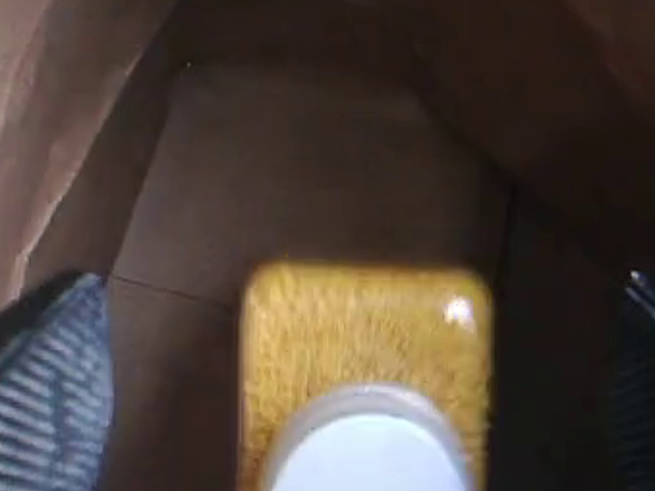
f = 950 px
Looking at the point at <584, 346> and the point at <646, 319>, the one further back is the point at <584, 346>.
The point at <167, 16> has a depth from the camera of 13 in.
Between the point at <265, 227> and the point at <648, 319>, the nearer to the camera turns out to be the point at <648, 319>.
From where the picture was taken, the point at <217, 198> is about 14 in away.
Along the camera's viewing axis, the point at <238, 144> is 14 in out.
